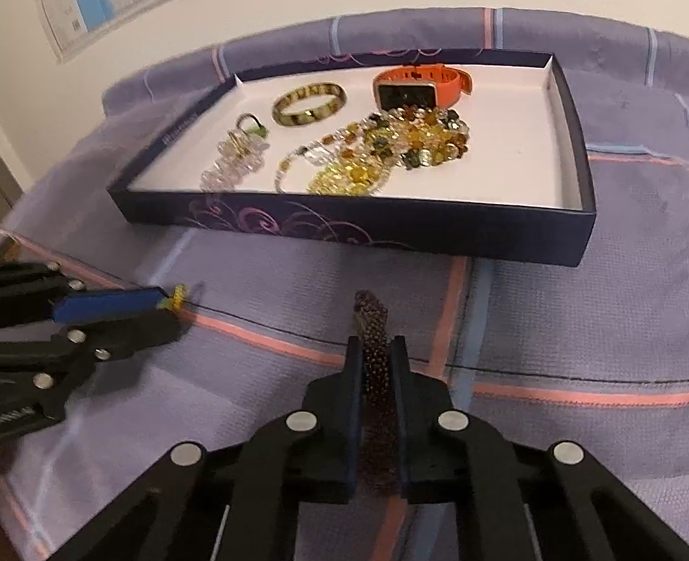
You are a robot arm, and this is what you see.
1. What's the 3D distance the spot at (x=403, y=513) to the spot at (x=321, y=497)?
Around 5cm
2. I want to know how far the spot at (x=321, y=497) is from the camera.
Around 7cm
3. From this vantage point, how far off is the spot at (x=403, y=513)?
Around 10cm
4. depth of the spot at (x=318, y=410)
Around 9cm
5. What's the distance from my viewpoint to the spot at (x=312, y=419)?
Around 8cm
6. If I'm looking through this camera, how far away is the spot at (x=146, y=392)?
Around 15cm
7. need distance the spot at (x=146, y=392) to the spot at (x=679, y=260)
Around 26cm
